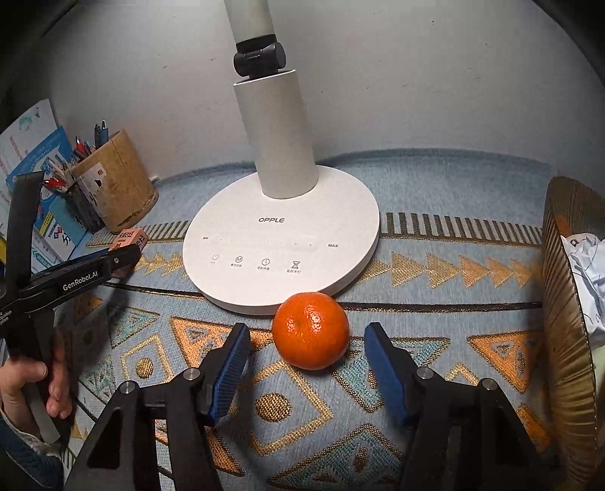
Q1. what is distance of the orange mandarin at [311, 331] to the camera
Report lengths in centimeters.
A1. approx. 9.8 centimetres

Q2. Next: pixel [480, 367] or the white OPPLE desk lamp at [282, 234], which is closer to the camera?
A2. pixel [480, 367]

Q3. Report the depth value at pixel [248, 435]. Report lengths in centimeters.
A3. approx. 9.7 centimetres

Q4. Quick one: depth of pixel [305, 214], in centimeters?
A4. approx. 16.9 centimetres

